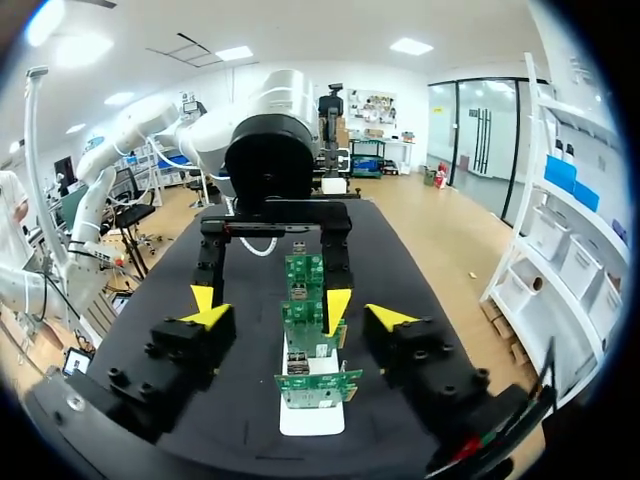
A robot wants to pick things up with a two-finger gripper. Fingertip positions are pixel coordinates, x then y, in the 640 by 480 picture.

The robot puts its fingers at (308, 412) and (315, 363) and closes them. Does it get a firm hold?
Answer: Yes

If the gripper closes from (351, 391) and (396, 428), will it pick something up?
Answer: No

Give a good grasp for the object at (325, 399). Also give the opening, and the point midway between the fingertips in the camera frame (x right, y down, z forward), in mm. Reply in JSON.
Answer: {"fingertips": [[318, 362], [323, 412]], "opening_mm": 49, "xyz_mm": [12, 127, 140]}

